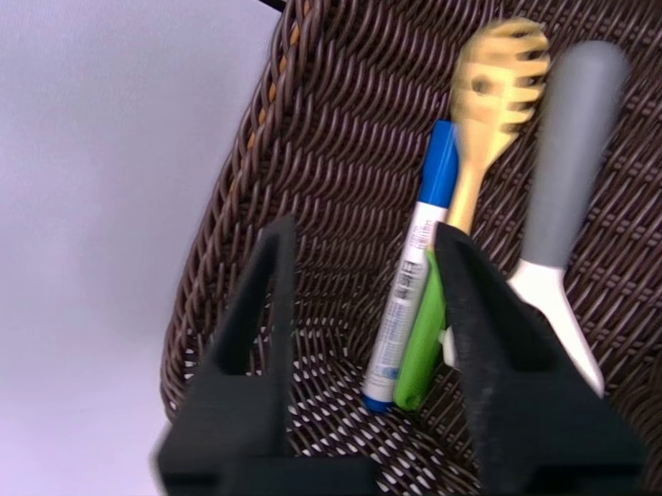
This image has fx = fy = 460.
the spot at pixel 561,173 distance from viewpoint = 18.0 cm.
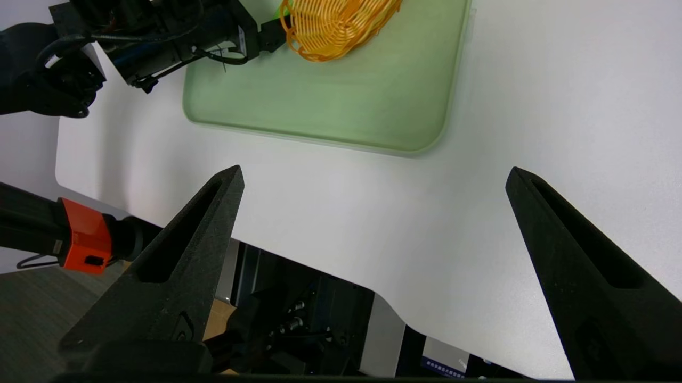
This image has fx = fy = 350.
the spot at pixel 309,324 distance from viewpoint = 54.2 cm.
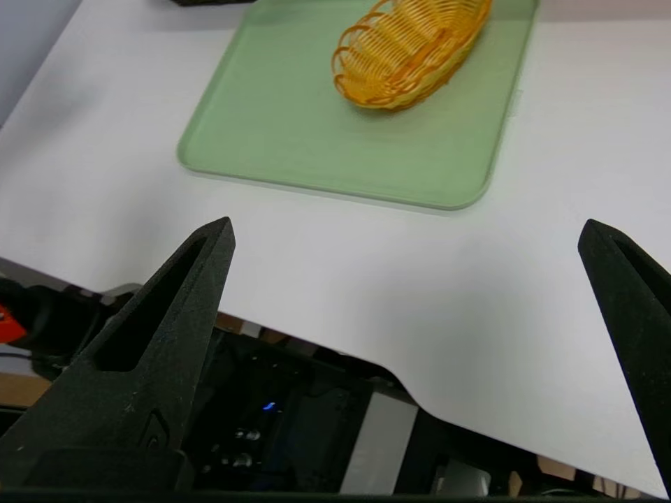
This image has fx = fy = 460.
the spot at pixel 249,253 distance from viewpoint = 47.1 cm.
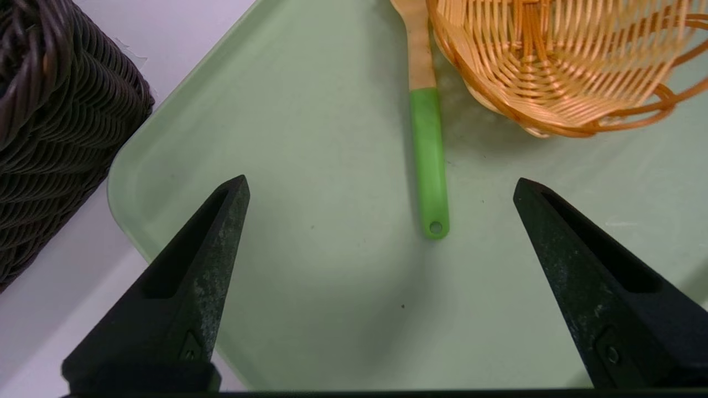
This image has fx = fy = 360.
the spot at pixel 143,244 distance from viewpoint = 21.7 cm.
